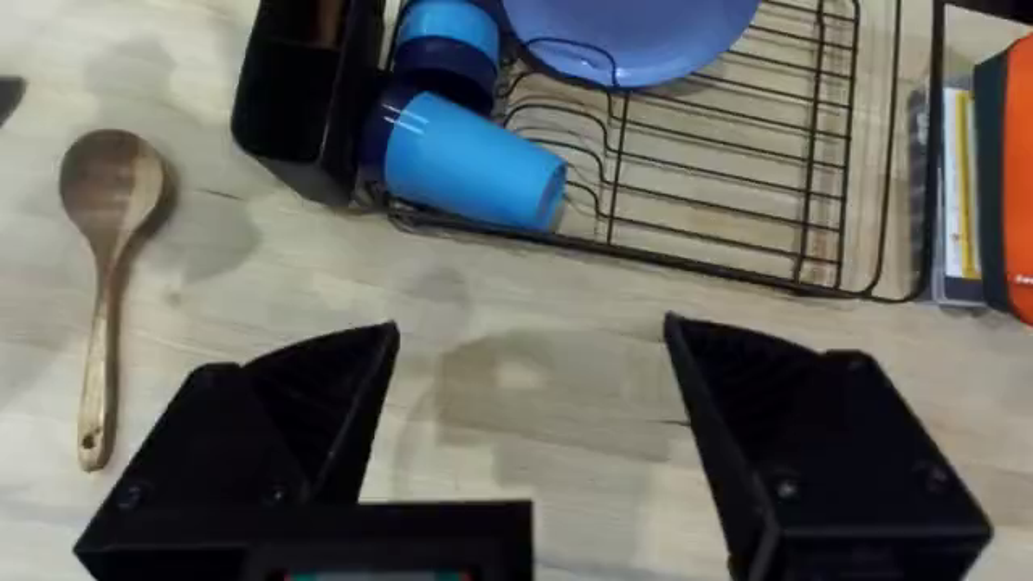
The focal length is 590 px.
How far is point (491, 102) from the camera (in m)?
0.42
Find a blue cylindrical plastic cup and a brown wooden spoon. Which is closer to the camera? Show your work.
Blue cylindrical plastic cup: at (449, 162), depth ≈ 36.9 cm
Brown wooden spoon: at (113, 168), depth ≈ 43.3 cm
Comparison: 36.9 < 43.3
Closer: blue cylindrical plastic cup
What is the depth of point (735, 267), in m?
0.46
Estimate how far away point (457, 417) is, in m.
0.44
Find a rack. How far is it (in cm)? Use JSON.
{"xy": [719, 188], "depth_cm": 48.7}
